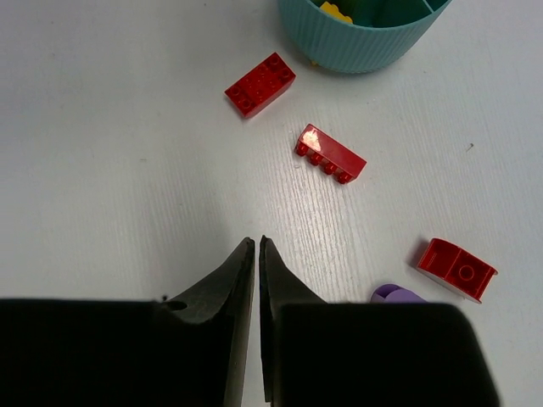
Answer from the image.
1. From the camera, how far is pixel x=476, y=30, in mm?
About 342 mm.
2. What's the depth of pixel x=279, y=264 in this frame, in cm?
About 11.7 cm.
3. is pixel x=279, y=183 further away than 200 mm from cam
Yes.
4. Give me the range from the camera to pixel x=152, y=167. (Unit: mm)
About 327 mm.
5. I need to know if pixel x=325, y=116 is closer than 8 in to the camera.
No.
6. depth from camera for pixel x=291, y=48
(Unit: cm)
About 33.7 cm.
